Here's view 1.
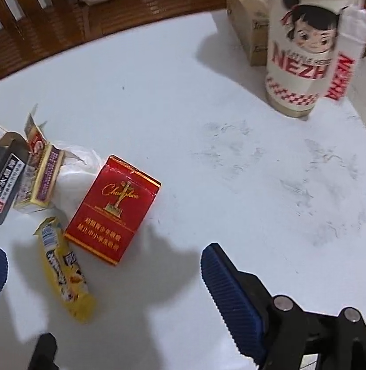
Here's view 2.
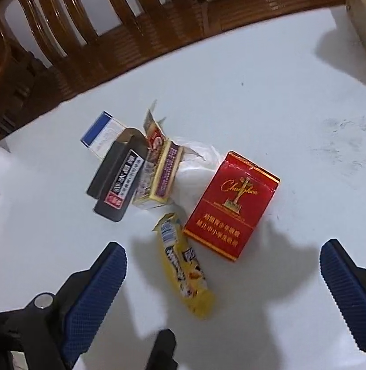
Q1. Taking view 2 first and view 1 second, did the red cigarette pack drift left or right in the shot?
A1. Left.

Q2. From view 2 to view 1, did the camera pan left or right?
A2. Right.

